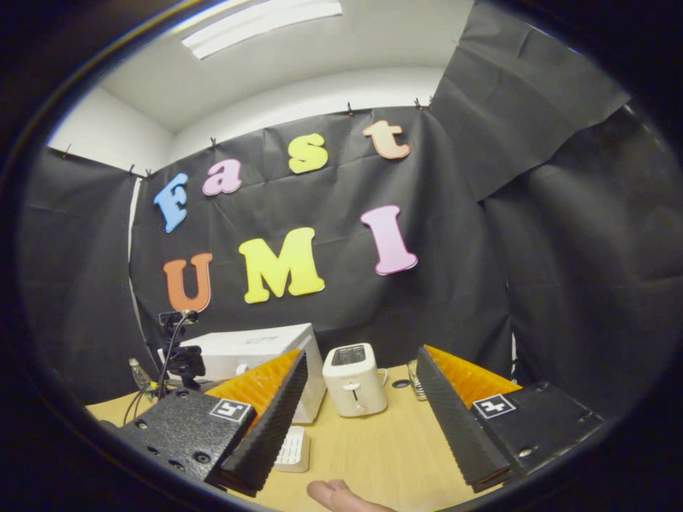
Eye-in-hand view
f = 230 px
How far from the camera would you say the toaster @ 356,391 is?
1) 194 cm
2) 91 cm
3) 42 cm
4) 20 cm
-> 3)
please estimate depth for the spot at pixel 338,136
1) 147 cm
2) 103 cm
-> 2)
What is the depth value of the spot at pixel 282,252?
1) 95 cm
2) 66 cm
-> 1)
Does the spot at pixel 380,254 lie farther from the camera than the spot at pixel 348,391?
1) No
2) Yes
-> 2)
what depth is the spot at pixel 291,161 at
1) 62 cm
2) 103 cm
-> 2)
